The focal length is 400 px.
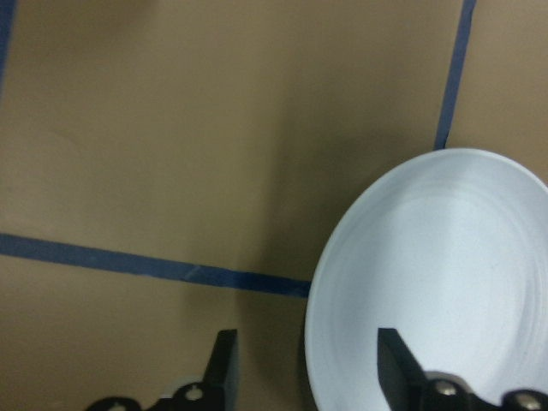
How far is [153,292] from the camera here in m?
0.20

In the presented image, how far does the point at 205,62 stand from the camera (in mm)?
208

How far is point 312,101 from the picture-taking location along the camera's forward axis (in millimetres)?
223

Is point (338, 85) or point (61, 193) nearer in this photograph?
point (61, 193)

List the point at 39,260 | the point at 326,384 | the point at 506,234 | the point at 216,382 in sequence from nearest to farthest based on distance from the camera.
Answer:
the point at 216,382
the point at 39,260
the point at 326,384
the point at 506,234

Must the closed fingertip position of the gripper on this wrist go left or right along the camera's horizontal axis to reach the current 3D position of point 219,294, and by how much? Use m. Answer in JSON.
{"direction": "left", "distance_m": 0.043}

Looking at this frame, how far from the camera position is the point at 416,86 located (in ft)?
0.78

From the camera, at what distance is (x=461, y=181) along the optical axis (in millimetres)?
240

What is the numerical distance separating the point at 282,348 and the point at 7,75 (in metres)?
0.20

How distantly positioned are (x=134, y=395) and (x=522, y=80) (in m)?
0.30

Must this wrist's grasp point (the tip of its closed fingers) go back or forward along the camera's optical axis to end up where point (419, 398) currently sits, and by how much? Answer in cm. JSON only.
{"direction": "back", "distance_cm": 4.9}

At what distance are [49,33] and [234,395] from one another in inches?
7.25

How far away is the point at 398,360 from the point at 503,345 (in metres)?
0.18

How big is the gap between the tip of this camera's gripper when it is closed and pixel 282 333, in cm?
6.4

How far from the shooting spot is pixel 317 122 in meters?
0.22

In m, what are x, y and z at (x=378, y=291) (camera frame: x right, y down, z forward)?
(0.061, 0.050, 0.237)

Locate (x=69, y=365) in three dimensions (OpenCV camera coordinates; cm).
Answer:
(-10.3, 7.9, 19.7)

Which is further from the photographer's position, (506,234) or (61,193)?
(506,234)

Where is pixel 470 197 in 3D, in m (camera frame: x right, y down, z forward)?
(0.120, -0.006, 0.246)

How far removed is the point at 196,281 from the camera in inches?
8.21

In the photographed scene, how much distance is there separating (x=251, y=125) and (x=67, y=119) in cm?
9.1

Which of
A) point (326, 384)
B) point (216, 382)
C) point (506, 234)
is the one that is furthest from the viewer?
point (506, 234)

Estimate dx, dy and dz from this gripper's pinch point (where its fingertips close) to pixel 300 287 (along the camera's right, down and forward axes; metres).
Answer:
(0.001, -0.013, 0.062)

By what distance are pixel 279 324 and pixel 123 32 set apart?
0.17m

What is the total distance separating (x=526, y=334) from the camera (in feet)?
0.86

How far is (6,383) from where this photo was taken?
0.19 m
